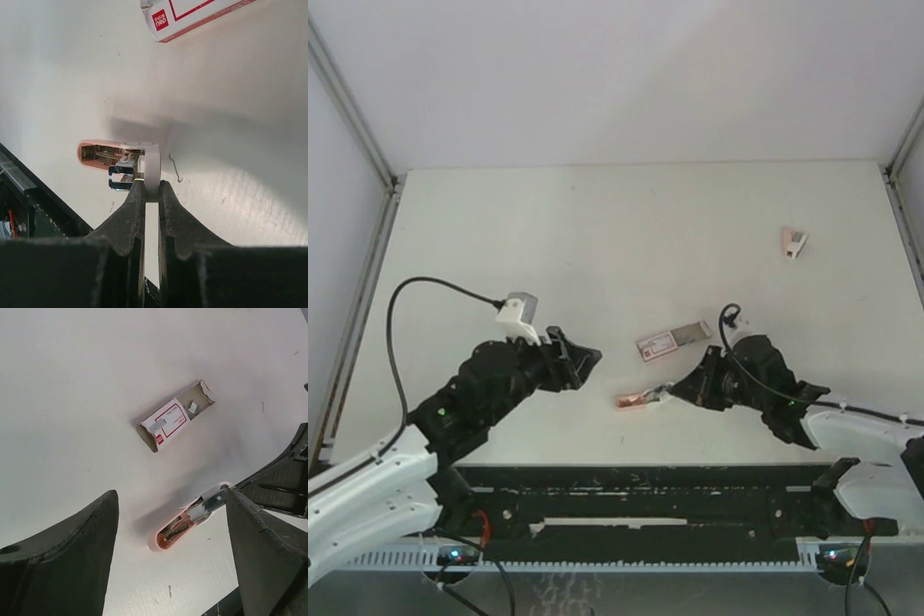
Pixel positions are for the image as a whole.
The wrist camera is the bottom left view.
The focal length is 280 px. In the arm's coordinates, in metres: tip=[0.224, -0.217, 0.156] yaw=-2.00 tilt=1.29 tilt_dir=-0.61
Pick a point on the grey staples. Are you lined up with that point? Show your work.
Grey staples: pixel (194, 407)
Going straight down, the gripper lands at: (92, 527)
Gap right in the image ≈ 0.119 m
Gap up in the image ≈ 0.167 m
Image right, in the arm's axes = (cos(yaw), sin(yaw)) = (cos(-2.00), sin(-2.00)) = (-0.416, -0.909)
Image up, in the arm's axes = (-sin(yaw), cos(yaw)) = (0.909, -0.416)
Move = gap right * image right + gap up * image up = 0.119 * (-0.416, -0.909) + 0.167 * (0.909, -0.416) = (0.102, -0.178) m
Goal = tip + move = (0.224, -0.217) + (0.102, -0.178) = (0.326, -0.395) m
Length of the move = sqrt(0.102^2 + (-0.178)^2) = 0.205 m
Lined up (within 0.02 m)? 0.205 >= 0.02, so no
